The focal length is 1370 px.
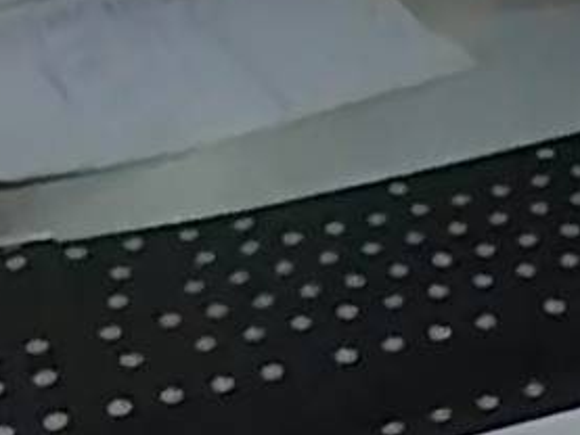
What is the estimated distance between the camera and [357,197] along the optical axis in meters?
0.61

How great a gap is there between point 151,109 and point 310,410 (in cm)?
34.4

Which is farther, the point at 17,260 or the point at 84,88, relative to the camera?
the point at 84,88

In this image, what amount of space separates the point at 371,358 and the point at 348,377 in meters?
0.01

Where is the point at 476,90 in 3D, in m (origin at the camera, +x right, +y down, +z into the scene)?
(0.101, -0.068, 0.741)

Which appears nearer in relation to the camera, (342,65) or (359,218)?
(359,218)

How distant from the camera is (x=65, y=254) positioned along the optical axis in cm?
57.4

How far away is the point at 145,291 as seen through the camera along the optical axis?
1.800ft

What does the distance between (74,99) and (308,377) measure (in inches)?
13.70

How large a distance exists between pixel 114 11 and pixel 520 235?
348 mm

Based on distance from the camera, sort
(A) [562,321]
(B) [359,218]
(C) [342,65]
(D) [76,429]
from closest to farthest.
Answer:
(D) [76,429] → (A) [562,321] → (B) [359,218] → (C) [342,65]

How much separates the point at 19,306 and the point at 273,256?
106 millimetres

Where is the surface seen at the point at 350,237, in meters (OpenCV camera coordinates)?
(0.026, 0.009, 0.586)

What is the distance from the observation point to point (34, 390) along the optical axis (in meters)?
0.50

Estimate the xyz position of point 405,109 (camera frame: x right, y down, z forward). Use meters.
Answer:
(0.060, -0.056, 0.719)

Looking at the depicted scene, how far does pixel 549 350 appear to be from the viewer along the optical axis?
20.63 inches

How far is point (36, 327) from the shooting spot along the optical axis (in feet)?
1.73

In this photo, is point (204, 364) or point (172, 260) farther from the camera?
point (172, 260)

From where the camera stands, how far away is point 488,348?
20.60 inches

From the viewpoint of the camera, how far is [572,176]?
2.006 ft

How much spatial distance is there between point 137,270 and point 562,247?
176 millimetres

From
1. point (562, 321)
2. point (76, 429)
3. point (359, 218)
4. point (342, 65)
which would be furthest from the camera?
point (342, 65)

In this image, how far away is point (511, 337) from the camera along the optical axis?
527mm
